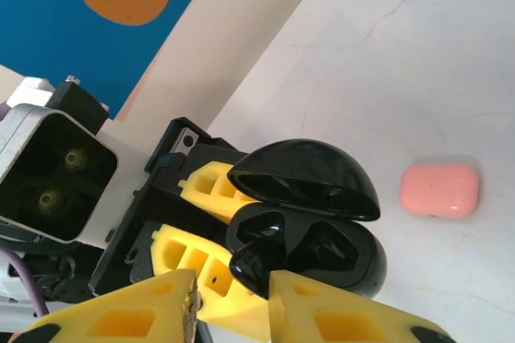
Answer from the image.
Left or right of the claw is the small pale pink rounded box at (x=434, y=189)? right
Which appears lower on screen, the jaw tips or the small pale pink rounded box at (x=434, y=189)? the jaw tips
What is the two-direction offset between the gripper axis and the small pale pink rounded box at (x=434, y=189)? right by 0.166 m, down by 0.085 m
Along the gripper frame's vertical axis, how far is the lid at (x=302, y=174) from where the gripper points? up by 0.023 m
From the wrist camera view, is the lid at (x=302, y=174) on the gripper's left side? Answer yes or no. no
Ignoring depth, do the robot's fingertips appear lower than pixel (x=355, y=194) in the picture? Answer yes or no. yes
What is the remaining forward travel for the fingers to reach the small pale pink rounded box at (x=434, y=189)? 0.185 m
